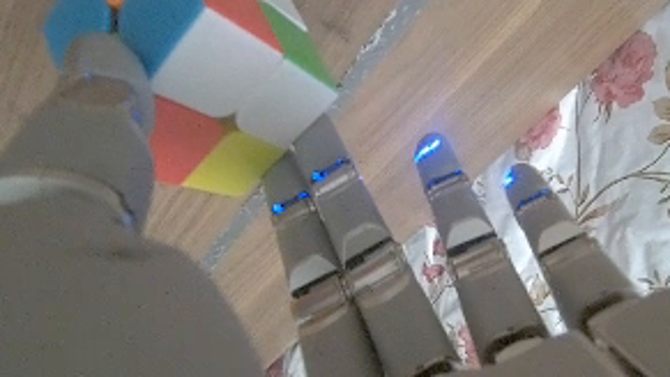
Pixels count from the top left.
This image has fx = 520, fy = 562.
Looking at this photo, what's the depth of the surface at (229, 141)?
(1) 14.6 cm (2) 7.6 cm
1
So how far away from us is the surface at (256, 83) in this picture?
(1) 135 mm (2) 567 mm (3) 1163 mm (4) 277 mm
1
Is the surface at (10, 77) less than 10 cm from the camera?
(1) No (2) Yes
1
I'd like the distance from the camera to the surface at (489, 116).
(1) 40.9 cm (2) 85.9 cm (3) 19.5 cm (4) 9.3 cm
1
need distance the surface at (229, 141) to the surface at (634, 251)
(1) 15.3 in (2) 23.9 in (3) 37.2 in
1
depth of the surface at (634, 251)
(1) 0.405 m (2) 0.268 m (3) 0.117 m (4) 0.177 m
1
